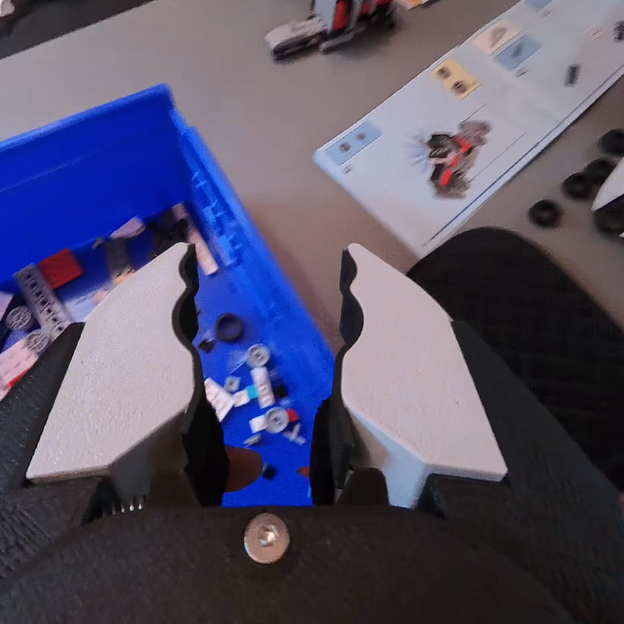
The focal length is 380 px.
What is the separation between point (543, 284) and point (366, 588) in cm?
29.3

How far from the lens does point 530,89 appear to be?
36.2 cm

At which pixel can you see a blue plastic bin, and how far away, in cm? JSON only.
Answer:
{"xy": [13, 176], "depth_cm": 19.1}

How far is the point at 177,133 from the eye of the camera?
0.220 m

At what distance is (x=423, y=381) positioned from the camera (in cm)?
8.0

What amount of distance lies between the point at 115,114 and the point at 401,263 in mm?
221

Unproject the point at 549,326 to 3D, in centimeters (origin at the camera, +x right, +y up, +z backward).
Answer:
(15.9, -0.6, -28.4)

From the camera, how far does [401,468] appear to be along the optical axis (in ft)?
0.226

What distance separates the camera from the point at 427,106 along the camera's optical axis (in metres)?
0.344

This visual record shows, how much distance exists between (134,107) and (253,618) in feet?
0.760

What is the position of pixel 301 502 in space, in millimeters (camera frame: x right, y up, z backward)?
(-9, -115, -250)

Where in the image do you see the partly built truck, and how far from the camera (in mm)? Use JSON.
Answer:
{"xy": [337, 13], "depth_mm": 313}

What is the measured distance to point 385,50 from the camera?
35.7cm

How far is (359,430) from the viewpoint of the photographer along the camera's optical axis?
0.239 ft

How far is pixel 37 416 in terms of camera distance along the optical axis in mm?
66

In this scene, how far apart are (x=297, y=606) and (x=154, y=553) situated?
1.8 cm
